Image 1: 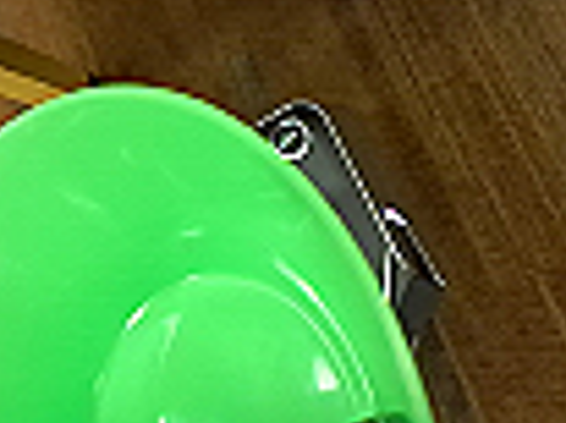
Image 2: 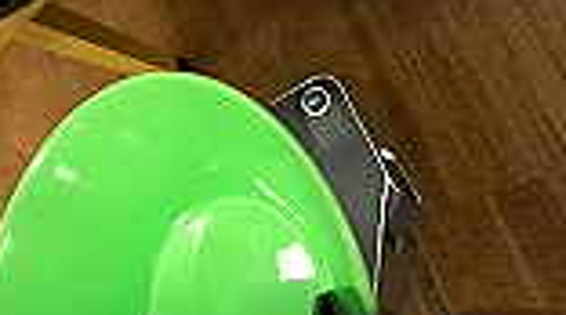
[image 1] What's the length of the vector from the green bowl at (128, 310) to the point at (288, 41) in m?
0.877 metres.
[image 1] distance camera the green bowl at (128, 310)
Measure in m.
0.205 metres.
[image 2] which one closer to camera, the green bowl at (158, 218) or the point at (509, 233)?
The green bowl at (158, 218).
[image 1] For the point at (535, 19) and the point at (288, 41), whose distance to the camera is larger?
The point at (288, 41).
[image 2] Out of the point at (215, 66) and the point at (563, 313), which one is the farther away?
The point at (215, 66).
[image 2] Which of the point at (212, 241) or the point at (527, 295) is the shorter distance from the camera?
The point at (212, 241).
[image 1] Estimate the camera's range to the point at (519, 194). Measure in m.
0.805 metres.
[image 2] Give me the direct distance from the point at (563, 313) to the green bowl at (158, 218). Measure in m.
0.890 metres.
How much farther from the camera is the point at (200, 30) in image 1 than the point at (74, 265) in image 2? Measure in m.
0.896 metres.
